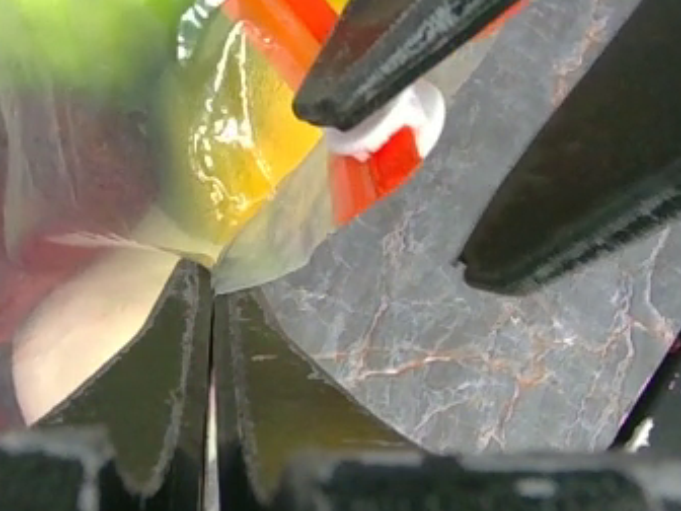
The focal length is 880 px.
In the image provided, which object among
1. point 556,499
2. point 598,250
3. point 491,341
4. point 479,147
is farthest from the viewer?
point 479,147

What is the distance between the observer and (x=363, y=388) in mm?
361

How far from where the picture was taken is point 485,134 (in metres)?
0.431

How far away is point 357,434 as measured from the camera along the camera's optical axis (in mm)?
78

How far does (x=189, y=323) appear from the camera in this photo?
0.111 m

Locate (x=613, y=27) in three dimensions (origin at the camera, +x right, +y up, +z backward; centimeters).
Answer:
(14.6, 12.4, -48.7)

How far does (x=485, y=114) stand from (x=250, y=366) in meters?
0.357

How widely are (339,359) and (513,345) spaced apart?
79 mm

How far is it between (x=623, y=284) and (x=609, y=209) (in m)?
0.327

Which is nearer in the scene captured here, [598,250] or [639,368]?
[598,250]

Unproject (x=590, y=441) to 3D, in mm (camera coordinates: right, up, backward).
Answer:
(101, -75, -385)

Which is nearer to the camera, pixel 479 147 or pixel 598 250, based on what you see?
pixel 598 250

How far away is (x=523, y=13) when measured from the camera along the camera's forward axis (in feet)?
1.549

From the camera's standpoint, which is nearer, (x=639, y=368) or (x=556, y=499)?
(x=556, y=499)

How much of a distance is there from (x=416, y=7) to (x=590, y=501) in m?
0.073

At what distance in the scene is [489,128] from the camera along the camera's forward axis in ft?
1.422

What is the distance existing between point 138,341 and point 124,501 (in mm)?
64

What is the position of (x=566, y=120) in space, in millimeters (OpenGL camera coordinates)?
(31, 19, -124)

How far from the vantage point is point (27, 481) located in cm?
3.5

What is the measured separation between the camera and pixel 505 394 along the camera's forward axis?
0.381m

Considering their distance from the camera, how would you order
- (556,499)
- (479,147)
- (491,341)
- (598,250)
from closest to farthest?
(556,499)
(598,250)
(491,341)
(479,147)

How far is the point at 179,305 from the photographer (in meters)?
0.118

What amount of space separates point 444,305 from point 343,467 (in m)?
0.355
